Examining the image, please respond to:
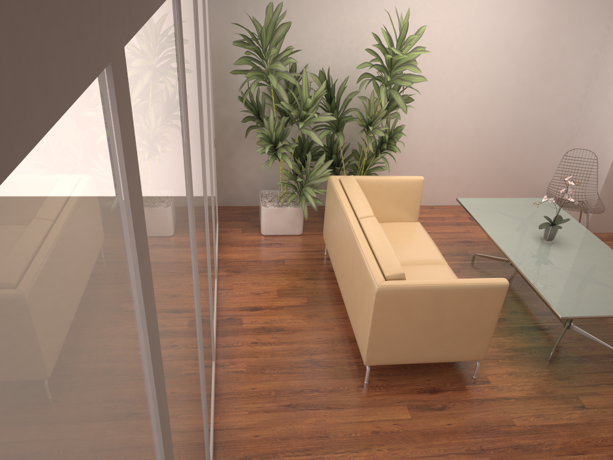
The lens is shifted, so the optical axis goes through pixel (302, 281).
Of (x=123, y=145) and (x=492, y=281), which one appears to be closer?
(x=123, y=145)

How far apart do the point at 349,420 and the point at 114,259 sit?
288 cm

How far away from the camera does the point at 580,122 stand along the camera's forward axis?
579 centimetres

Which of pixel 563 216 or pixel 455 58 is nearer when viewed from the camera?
pixel 563 216

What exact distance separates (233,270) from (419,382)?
1967 mm

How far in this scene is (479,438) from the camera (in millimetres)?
3262

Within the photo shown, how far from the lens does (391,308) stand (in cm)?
327

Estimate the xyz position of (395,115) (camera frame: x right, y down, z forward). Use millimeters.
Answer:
(930, -1652, 5259)

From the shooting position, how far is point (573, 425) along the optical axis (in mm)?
3391

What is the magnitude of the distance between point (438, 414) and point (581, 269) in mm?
1626

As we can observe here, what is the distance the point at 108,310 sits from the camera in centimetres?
61

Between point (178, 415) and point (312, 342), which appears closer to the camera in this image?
point (178, 415)

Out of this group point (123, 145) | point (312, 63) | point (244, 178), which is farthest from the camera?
point (244, 178)

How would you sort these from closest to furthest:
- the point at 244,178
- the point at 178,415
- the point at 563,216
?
the point at 178,415 → the point at 563,216 → the point at 244,178

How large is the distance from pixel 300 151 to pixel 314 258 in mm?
1108

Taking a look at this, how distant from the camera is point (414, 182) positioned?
4699 mm

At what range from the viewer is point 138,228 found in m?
0.77

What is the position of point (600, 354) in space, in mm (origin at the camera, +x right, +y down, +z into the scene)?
(2262, 558, 4010)

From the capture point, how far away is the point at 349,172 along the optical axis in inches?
213

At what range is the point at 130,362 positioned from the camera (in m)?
0.73

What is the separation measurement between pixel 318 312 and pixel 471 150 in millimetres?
2899

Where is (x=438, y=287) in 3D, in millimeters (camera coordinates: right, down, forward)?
(833, 36, 3239)

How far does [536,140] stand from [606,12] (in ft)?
4.38
